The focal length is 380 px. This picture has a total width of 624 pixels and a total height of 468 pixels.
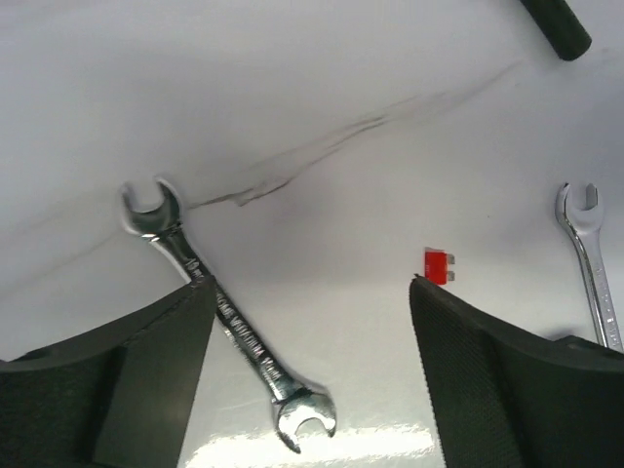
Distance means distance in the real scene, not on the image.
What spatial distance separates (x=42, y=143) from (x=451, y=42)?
0.737ft

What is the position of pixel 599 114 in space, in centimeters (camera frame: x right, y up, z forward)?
(19.2, 8.1, 25.2)

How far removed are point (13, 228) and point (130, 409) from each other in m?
0.13

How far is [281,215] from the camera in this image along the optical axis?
19.6 centimetres

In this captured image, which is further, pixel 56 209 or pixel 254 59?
pixel 254 59

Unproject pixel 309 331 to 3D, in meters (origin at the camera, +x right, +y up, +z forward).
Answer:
(-0.001, -0.050, 0.198)

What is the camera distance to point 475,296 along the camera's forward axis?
224 mm

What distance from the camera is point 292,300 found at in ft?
0.64

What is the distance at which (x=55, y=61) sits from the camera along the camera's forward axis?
0.567ft

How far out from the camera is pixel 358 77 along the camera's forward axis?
21.0cm

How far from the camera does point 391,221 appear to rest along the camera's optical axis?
0.21m

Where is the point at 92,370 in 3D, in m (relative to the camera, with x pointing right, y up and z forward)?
(-0.041, -0.025, 0.070)

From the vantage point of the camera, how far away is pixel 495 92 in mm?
232

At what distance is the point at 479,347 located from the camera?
9.2 centimetres

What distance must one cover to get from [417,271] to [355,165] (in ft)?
0.23

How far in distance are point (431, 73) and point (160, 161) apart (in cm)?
15.9

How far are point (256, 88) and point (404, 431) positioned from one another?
0.20m

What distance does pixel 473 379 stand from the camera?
9.4 centimetres

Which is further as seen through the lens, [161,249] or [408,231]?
[408,231]

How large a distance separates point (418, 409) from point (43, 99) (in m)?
0.24

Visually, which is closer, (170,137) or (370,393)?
(170,137)
